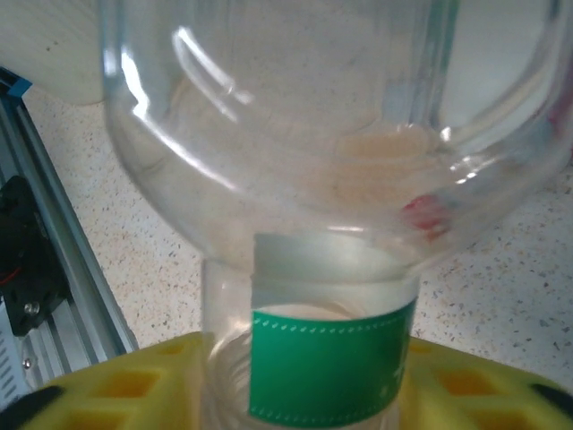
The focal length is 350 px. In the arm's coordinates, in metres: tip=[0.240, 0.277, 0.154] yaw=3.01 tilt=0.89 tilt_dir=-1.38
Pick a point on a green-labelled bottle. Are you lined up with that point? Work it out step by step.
Green-labelled bottle: at (322, 359)
Where the gripper would land if lowered straight down: (378, 350)
Gap right in the picture ≈ 0.019 m, ignoring height (the point only appears left of the landing spot because of the viewpoint)
Gap up in the picture ≈ -0.002 m
Picture right, in the arm's axes = (cos(yaw), sin(yaw)) = (cos(3.01), sin(3.01)) = (-0.991, 0.131)
Picture up, in the arm's axes = (-sin(yaw), cos(yaw)) = (-0.131, -0.991)
Move = gap right × picture right + gap up × picture up = 0.019 × (-0.991, 0.131) + (-0.002) × (-0.131, -0.991) = (-0.019, 0.004) m
New position = tip + move = (0.240, 0.277) + (-0.019, 0.004) = (0.221, 0.281) m
Length of the move = √((-0.019)² + 0.004²) = 0.019 m
Lined up (within 0.02 m)? 0.019 < 0.02, so yes
